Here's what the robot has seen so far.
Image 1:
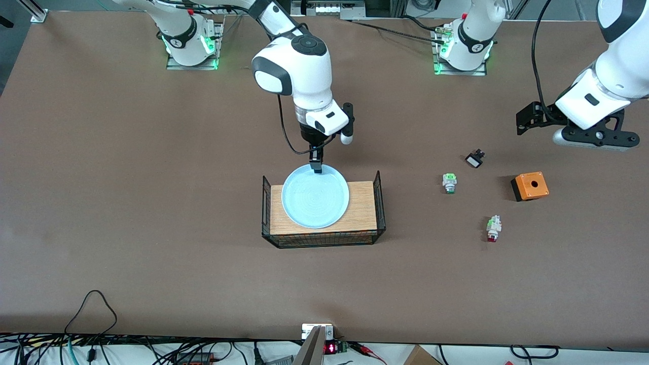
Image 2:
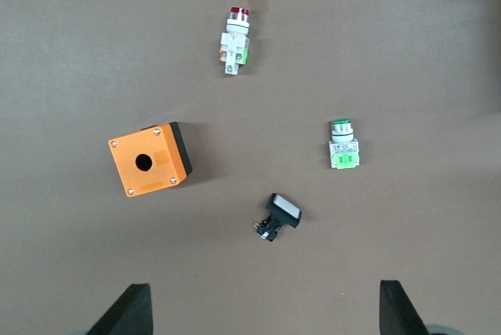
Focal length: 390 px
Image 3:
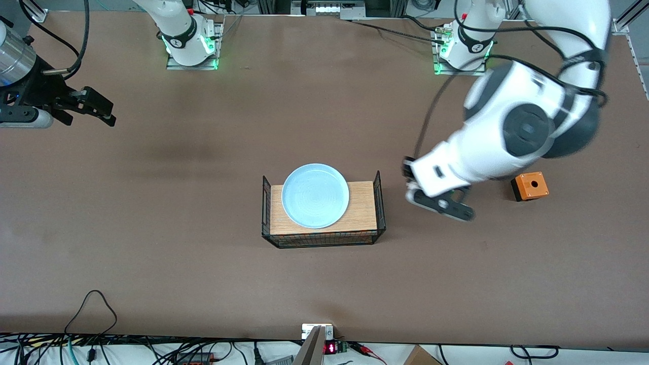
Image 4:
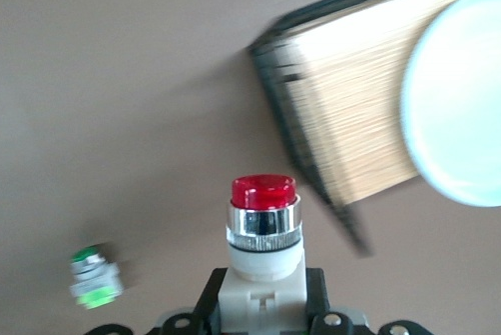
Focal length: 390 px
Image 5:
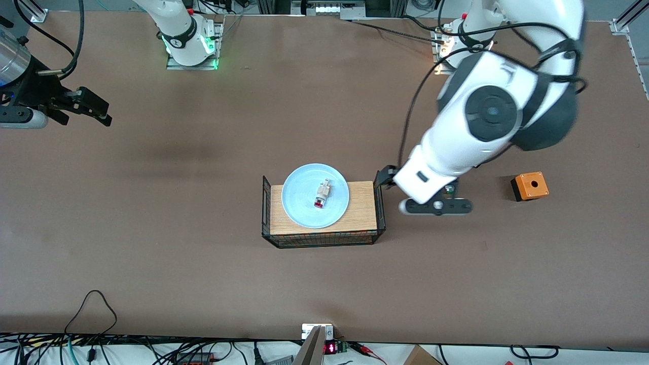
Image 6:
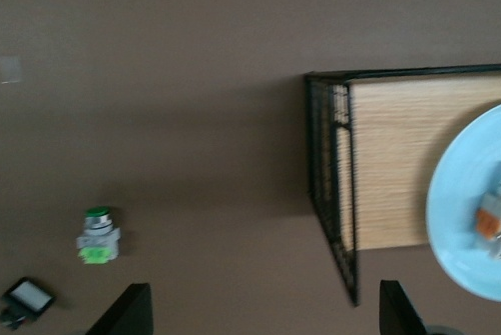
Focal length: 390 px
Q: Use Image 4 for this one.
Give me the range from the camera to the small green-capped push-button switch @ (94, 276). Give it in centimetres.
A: Approximately 44.3 cm.
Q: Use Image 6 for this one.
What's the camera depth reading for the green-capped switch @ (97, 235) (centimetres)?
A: Estimated at 46.9 cm.
